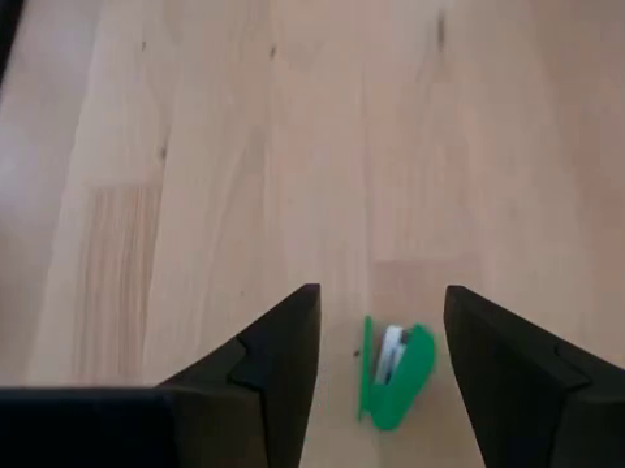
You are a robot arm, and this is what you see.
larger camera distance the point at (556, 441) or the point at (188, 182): the point at (188, 182)
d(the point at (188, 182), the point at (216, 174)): 1.4 centimetres
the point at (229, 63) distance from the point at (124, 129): 6.3 centimetres
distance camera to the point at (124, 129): 21.9 centimetres
